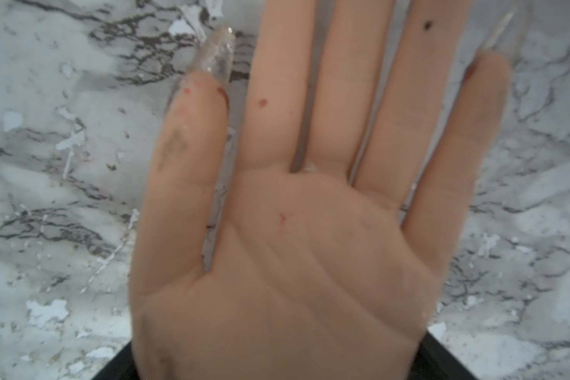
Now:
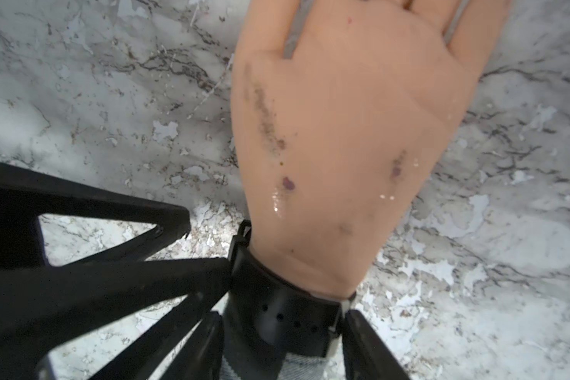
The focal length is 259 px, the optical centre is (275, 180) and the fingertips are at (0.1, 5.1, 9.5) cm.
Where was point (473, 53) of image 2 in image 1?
[439, 250]
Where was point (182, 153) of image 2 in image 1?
[79, 335]
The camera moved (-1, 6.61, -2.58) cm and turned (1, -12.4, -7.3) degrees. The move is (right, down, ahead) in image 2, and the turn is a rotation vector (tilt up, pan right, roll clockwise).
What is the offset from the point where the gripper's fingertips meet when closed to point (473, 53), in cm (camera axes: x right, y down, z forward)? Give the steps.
Match in image 1: (439, 250)
Lens distortion: small
With the camera's turn undone = (439, 250) rotated by (-1, 12.4, 7.3) degrees = (519, 297)
Shift in y = 297 - 53 = 244 px
Pixels from centre = 297 - 180 = 117 px
Depth = (focal length · move down - pixels from centre · move ahead) / shift = (259 · 6.61 - 117 · (-2.58)) / 244 = (1711.99 - (-301.86)) / 244 = 2013.85 / 244 = 8.3 cm
Right of the camera ≈ 6.3 cm
Down from the camera ≈ -3.8 cm
Offset = (right, down, depth) - fingertips = (6.3, -3.8, 8.3) - (0.1, 5.1, 9.5) = (6.2, -8.9, -1.2) cm
Between the fingers? no
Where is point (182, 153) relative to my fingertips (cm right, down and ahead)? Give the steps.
Match in image 1: (79, 335)
Lens distortion: small
With the camera's turn undone = (79, 335) rotated by (-1, 12.4, 7.3) degrees = (139, 301)
Shift in y = 301 - 153 = 148 px
Pixels from centre = 301 - 180 = 121 px
Depth = (focal length · move down - pixels from centre · move ahead) / shift = (259 · 6.61 - 121 · (-2.58)) / 148 = (1711.99 - (-312.18)) / 148 = 2024.17 / 148 = 13.7 cm
Right of the camera = (x - centre x) · depth / focal length = (182 - 275) · 13.7 / 259 = -4.9 cm
Down from the camera = (y - centre y) · depth / focal length = (153 - 180) · 13.7 / 259 = -1.4 cm
Offset = (right, down, depth) - fingertips = (-4.9, -1.4, 13.7) - (0.1, 5.1, 9.5) = (-5.0, -6.5, 4.2) cm
Between the fingers? no
